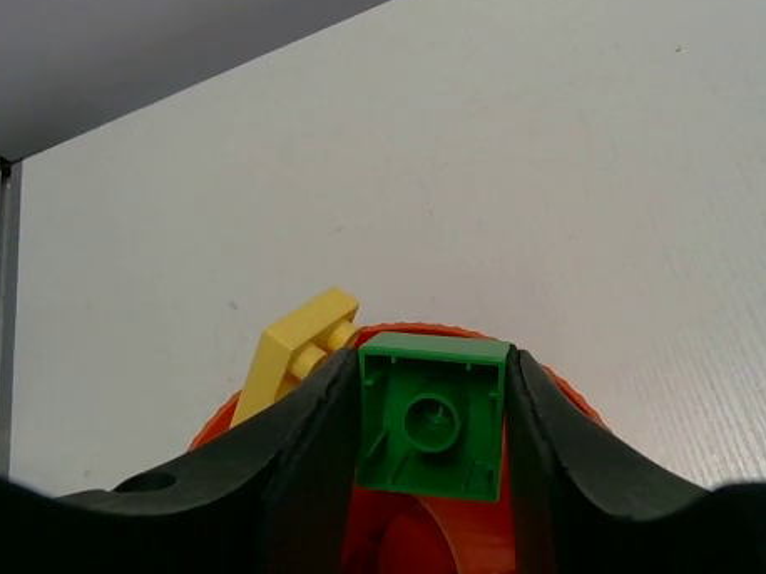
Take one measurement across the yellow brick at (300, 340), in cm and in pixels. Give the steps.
Physical size ≈ 3.8 cm
Endpoints: (243, 388), (353, 298)
Size in pixels = √((353 − 243)² + (388 − 298)²) = 142 px
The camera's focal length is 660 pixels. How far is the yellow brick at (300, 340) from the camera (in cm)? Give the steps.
Depth = focal length × physical size ÷ size in pixels = 660 × 3.8 ÷ 142 = 17.7 cm
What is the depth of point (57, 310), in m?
0.359
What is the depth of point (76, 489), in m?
0.314
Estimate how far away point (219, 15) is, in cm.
40.0
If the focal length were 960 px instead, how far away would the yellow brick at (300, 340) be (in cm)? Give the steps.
Depth = focal length × physical size ÷ size in pixels = 960 × 3.8 ÷ 142 = 25.7 cm
